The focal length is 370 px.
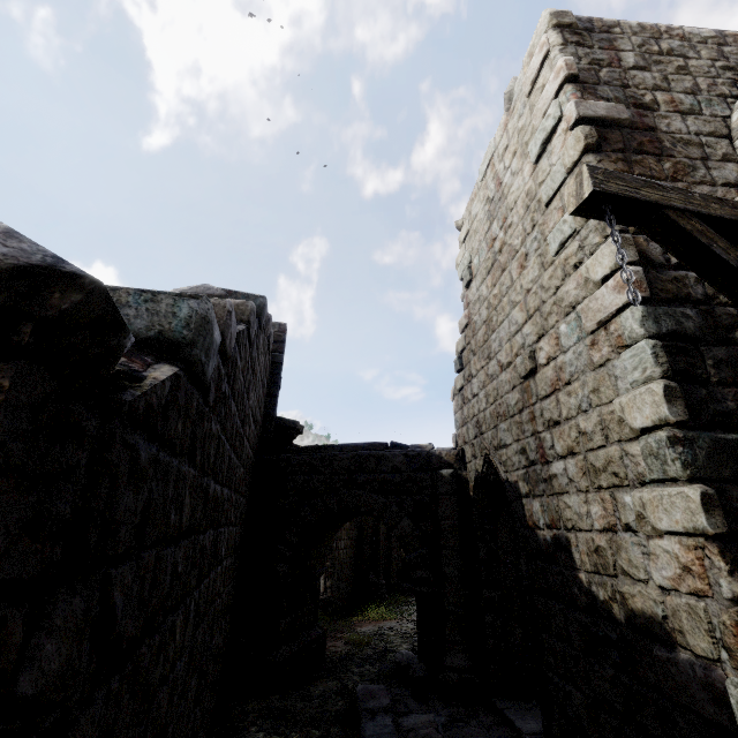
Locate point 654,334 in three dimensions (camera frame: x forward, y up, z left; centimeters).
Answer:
(338, 31, -261)

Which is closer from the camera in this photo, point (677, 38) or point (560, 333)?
point (560, 333)

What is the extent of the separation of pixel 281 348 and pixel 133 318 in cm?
863

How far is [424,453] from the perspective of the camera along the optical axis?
27.7 ft

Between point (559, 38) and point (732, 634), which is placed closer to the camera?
point (732, 634)

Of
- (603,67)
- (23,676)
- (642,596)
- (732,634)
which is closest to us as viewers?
(23,676)

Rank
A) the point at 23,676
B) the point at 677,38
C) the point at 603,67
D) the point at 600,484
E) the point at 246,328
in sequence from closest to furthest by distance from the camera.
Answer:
the point at 23,676 → the point at 600,484 → the point at 246,328 → the point at 603,67 → the point at 677,38

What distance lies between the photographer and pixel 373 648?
35.3 ft

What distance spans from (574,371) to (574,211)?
2.74 meters

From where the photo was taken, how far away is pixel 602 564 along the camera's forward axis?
384cm

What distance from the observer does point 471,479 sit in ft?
25.6

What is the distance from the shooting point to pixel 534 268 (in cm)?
546

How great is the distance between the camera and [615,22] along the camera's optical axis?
5453 millimetres

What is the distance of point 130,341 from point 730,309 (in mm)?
4921

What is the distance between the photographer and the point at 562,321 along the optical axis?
15.4ft

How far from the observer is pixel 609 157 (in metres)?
4.30

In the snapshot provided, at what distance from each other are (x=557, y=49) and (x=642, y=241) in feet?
11.0

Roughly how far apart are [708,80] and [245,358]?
739cm

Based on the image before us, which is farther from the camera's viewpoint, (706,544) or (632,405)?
(632,405)

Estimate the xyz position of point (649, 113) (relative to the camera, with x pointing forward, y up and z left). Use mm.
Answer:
(4676, 3237, -3558)

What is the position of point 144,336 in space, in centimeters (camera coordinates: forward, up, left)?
(207, 18, 126)

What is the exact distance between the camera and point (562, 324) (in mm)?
4703

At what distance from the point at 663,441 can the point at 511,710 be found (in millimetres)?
5431
